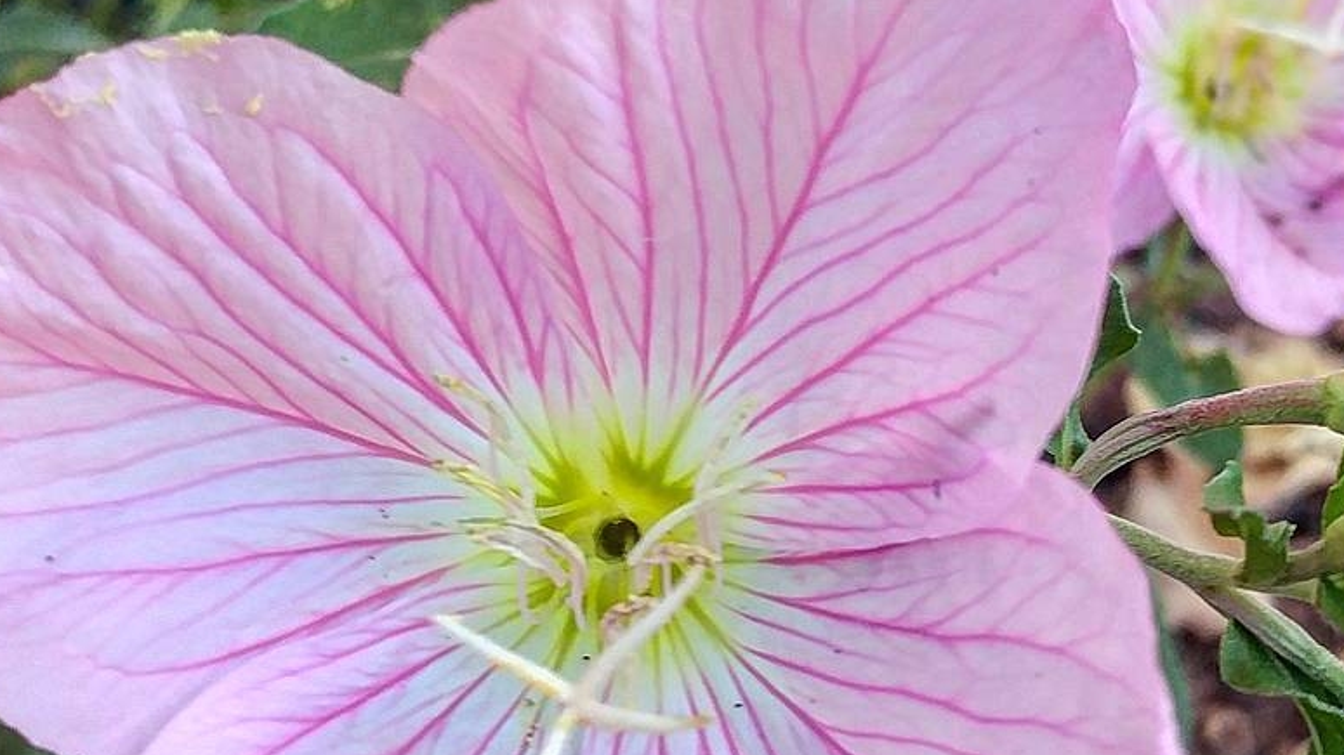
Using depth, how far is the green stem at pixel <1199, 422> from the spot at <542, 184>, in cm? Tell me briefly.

Around 2.9 centimetres, point to point.

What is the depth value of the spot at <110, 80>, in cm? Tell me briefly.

Close to 10.9 centimetres.

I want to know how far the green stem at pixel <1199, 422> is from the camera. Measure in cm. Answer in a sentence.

It's 11.6 centimetres away.

